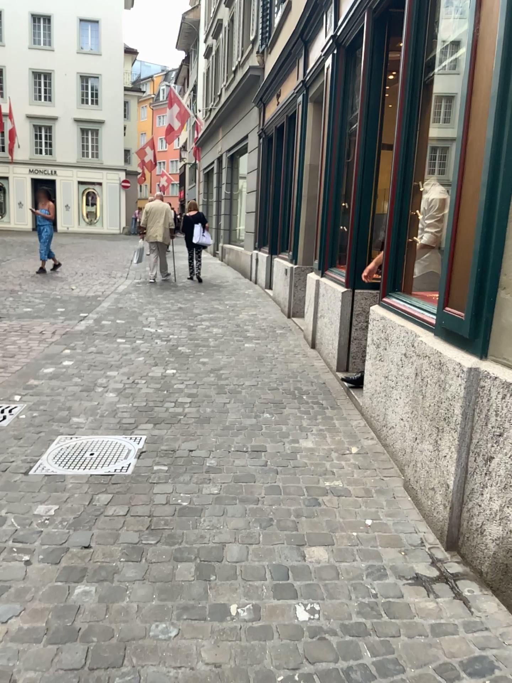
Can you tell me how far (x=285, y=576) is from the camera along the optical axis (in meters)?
2.11

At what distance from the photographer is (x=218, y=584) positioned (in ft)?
6.73

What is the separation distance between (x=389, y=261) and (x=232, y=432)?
4.68 ft

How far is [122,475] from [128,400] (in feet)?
3.87

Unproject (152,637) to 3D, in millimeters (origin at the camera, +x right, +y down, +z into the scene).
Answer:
(-321, 946, 1782)

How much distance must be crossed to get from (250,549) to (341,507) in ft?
1.80

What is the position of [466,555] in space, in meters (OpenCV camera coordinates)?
(0.81, 0.84, 2.19)

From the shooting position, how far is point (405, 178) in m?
3.38

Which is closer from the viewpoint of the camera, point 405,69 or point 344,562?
point 344,562

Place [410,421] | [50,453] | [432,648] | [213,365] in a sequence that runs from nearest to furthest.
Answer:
[432,648] < [410,421] < [50,453] < [213,365]

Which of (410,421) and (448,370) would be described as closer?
(448,370)

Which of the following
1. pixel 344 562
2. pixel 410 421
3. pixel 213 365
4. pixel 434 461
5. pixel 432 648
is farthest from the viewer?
pixel 213 365

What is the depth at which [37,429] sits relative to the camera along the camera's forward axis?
11.3 feet

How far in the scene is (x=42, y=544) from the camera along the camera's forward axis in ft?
7.41

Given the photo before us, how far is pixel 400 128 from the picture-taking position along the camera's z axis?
337 cm

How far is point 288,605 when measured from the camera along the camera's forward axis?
194cm

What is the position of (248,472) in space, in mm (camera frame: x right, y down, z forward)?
(-36, 713, 2951)

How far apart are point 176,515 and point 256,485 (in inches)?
18.1

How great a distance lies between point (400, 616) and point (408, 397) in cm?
113

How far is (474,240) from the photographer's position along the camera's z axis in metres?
2.24

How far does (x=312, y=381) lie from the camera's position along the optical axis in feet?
15.1

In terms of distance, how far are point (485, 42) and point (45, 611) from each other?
99.7 inches
